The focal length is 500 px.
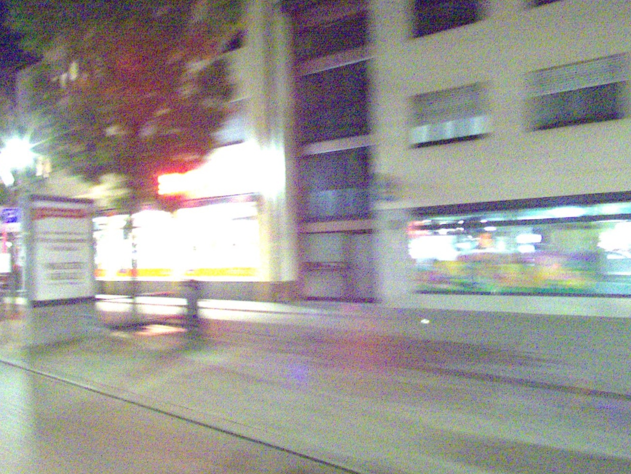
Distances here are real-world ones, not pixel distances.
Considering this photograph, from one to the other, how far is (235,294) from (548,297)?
9.03m

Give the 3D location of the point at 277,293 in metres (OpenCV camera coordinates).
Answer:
(-1.19, 1.69, 15.35)

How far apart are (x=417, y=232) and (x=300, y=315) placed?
3.71m

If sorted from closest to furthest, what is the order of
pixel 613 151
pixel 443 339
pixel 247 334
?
pixel 443 339 → pixel 247 334 → pixel 613 151

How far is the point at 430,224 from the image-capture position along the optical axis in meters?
14.4

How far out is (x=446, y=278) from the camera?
13.1 meters

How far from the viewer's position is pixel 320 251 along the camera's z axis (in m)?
15.8

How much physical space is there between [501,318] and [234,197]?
8.69m

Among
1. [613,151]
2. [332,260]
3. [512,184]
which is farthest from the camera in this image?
[332,260]

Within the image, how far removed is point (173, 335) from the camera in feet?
29.8

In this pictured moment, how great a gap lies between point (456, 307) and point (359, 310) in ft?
8.14

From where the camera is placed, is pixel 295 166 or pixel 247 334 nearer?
pixel 247 334

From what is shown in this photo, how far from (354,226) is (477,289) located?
3975 mm

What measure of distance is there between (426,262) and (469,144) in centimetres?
302

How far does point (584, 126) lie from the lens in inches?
458

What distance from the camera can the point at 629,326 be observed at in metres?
10.2

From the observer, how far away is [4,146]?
19.8m

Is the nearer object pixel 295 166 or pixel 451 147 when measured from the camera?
pixel 451 147

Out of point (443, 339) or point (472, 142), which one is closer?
point (443, 339)

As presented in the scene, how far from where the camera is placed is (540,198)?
39.8 ft

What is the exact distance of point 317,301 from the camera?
618 inches

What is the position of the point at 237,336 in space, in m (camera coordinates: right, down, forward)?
(-1.53, 1.87, 9.65)

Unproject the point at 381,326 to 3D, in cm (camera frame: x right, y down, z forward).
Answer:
(137, 183, 1070)
